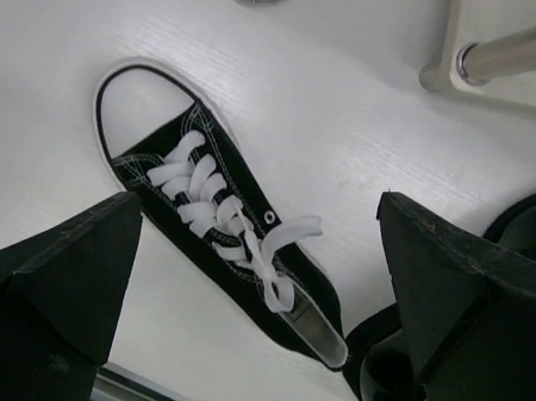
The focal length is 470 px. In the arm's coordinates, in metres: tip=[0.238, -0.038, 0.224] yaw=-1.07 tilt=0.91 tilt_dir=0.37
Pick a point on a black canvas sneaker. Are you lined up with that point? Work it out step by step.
Black canvas sneaker: pixel (169, 146)
Spot straight below the gripper: (227, 178)
Gap right in the picture ~ -0.039 m
Gap up in the picture ~ 0.021 m
Picture right, in the arm's axes = (cos(yaw), sin(yaw)) = (cos(-1.07), sin(-1.07)) = (0.480, -0.877)
Picture up, in the arm's axes = (-sin(yaw), cos(yaw)) = (0.877, 0.480)
Move = gap right * picture right + gap up * picture up = -0.039 * (0.480, -0.877) + 0.021 * (0.877, 0.480) = (0.000, 0.044) m
Goal = tip + move = (0.238, -0.038) + (0.000, 0.044) = (0.238, 0.006) m
Length of the move = sqrt(0.000**2 + 0.044**2) = 0.044 m
Lined up (within 0.02 m)? 0.044 >= 0.02, so no
